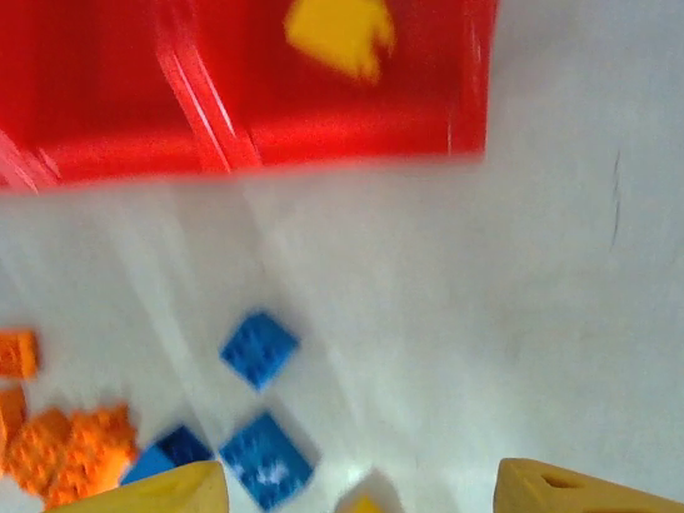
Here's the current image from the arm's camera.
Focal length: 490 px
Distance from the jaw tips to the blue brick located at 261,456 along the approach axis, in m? approximately 0.14 metres
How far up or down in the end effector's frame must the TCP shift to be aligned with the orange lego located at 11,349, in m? down 0.10 metres
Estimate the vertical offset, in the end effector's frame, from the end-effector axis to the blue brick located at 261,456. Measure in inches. down 5 inches
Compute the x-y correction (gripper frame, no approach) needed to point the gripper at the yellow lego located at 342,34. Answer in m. left 0.01 metres / up 0.08 metres
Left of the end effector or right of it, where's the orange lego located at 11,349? left
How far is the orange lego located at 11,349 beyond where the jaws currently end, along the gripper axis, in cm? approximately 20 centimetres
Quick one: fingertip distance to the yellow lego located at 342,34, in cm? approximately 20 centimetres
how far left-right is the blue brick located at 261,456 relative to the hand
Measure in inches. left 2 inches
